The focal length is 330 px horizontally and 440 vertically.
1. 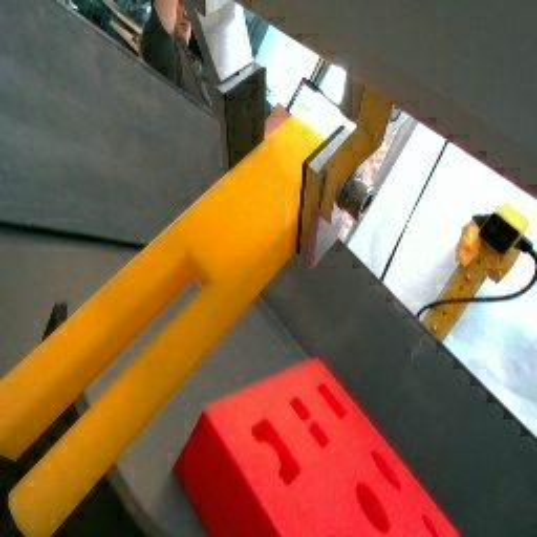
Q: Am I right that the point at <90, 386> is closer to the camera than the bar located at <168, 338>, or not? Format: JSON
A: {"result": false}
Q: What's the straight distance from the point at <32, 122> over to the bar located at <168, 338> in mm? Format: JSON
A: {"result_mm": 337}
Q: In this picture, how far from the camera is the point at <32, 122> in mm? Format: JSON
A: {"result_mm": 338}
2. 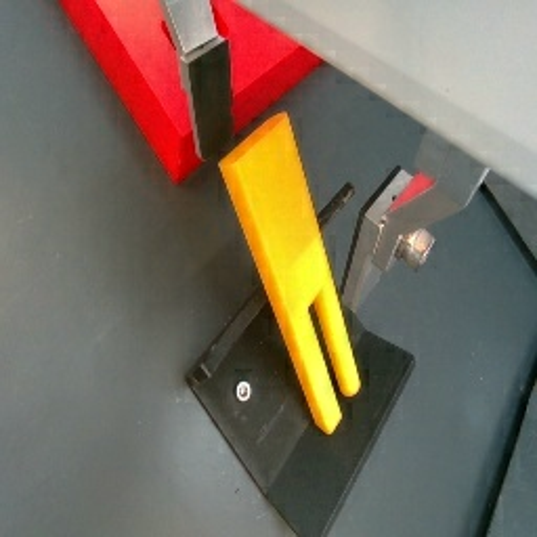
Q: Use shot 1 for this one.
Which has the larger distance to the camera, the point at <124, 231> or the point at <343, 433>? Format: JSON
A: {"result": "point at <124, 231>"}
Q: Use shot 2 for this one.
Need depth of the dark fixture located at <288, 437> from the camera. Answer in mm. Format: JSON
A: {"result_mm": 221}
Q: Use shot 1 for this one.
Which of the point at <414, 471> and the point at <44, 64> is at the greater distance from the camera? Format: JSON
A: {"result": "point at <414, 471>"}
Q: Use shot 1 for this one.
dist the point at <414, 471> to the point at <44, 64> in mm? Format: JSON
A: {"result_mm": 610}
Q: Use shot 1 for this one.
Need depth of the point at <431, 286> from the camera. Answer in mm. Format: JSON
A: {"result_mm": 560}
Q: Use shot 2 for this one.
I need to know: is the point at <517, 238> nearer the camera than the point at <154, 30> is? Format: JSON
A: {"result": false}
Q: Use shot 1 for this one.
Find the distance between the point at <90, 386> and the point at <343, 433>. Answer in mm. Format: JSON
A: {"result_mm": 241}
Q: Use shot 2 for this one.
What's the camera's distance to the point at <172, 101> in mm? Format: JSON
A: {"result_mm": 199}
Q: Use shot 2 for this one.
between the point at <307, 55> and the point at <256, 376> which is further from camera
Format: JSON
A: {"result": "point at <307, 55>"}
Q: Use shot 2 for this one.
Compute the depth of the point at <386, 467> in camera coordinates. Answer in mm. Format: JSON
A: {"result_mm": 248}
